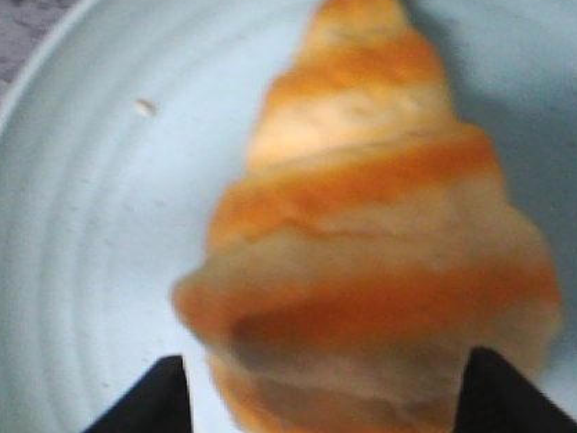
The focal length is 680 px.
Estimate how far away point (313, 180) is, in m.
0.13
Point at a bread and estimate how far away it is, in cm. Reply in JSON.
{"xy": [371, 251], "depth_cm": 12.7}
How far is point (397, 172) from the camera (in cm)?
13.2
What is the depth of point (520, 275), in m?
0.14
